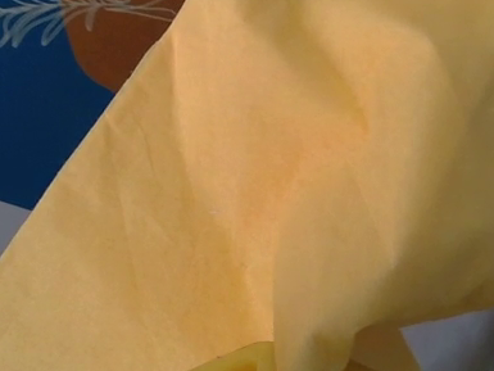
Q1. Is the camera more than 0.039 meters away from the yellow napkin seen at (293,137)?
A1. yes

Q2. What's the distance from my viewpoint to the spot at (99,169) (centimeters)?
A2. 10.1 centimeters

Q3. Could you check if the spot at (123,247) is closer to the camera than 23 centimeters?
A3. yes

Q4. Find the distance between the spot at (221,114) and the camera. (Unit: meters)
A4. 0.095 meters

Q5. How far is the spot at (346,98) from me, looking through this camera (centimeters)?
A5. 8.5 centimeters

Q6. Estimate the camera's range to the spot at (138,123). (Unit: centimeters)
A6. 10.0 centimeters

